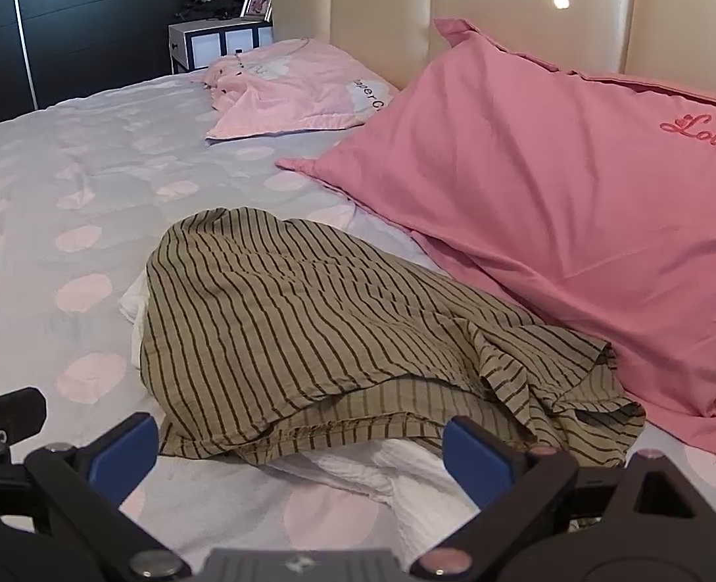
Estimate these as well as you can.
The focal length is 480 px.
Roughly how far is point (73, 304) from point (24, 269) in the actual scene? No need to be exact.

Looks like 6 inches.

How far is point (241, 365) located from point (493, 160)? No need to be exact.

The distance is about 14 inches.

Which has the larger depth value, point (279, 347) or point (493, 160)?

My answer is point (493, 160).

